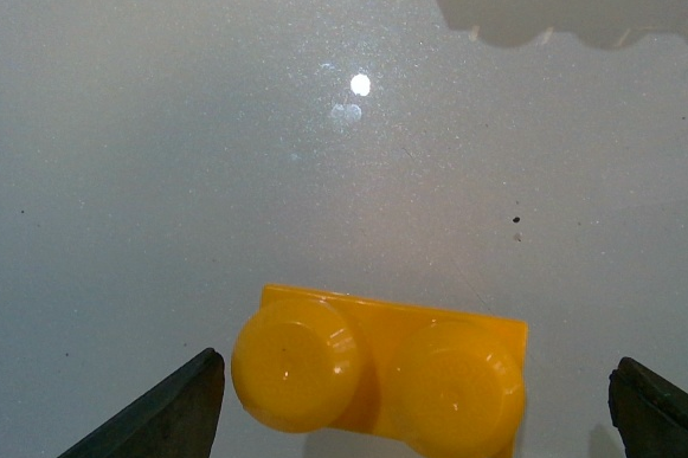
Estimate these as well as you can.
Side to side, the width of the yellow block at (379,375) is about 2.8cm.
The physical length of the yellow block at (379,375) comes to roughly 5.7cm.
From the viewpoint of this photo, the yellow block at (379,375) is 10.0cm away.
